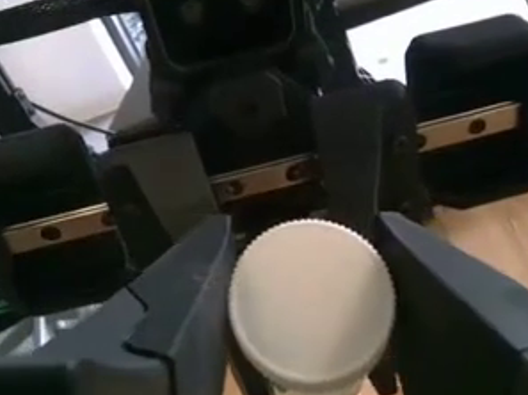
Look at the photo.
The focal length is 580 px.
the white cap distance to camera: 9.0 cm
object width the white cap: 2.6 cm
